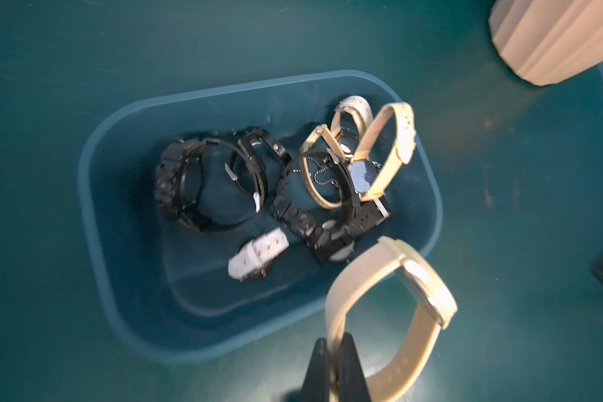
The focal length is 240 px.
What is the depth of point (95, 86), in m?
0.213
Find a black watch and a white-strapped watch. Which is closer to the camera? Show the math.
Black watch: pixel (182, 152), depth ≈ 17.5 cm
White-strapped watch: pixel (391, 255), depth ≈ 9.2 cm
Depths: 9.2 < 17.5
Closer to the camera: white-strapped watch
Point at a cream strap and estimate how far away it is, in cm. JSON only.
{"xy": [404, 145], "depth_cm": 18.4}
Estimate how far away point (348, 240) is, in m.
0.227
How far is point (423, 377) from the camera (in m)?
0.239
